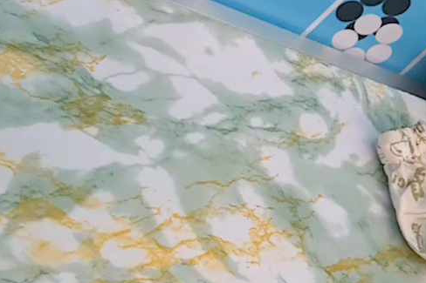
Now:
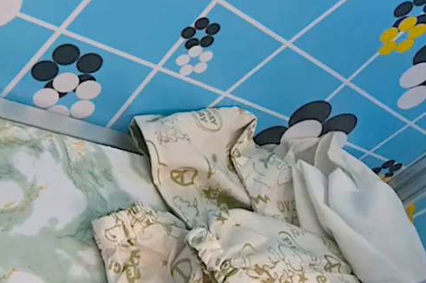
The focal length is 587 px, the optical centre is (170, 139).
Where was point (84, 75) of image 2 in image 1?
[388, 17]
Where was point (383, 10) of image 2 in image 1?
out of view
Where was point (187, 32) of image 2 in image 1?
out of view
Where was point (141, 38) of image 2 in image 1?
out of view
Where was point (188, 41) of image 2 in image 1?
out of view
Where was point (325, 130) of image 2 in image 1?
out of view
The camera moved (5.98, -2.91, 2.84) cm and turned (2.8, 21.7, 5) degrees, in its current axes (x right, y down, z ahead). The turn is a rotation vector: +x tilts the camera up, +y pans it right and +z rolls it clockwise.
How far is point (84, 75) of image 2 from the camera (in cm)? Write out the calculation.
Match in image 1: (388, 17)
Lens distortion: small, but non-square pixels can throw off triangulation
Depth by eye ≈ 56.2 cm
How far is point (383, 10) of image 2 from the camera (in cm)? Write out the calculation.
Match in image 1: out of view, so can't triangulate
Depth by eye ≈ 59.9 cm
